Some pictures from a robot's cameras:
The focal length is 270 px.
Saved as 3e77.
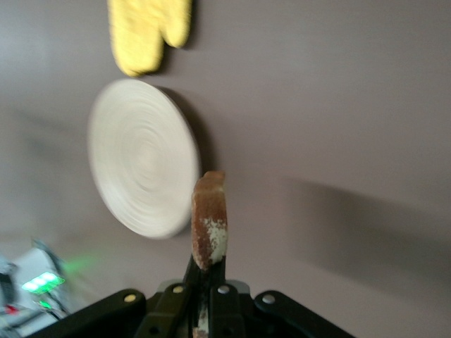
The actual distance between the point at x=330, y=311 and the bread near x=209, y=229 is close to 14.0 inches.
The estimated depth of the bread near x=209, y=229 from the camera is 5.5 inches.
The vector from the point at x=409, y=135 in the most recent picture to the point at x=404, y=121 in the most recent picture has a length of 0.7 inches.
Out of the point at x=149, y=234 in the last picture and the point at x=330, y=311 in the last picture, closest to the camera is the point at x=330, y=311 in the last picture.
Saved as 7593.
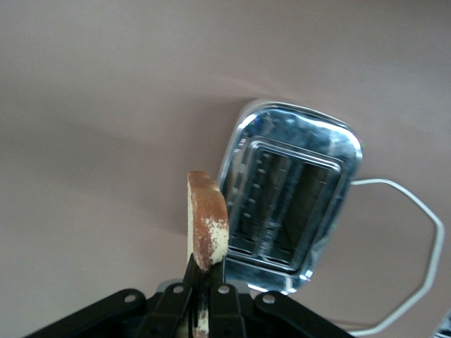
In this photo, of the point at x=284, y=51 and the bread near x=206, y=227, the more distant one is the point at x=284, y=51.
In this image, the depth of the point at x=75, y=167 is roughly 20.7 inches.
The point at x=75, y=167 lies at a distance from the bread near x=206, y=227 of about 19.0 inches.
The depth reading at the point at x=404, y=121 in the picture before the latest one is 12.1 inches.
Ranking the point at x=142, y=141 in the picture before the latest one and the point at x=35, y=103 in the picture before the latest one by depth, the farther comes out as the point at x=35, y=103 in the picture before the latest one.
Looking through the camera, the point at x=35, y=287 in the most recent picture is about 24.1 inches away.
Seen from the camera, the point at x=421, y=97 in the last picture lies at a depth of 18.2 inches.
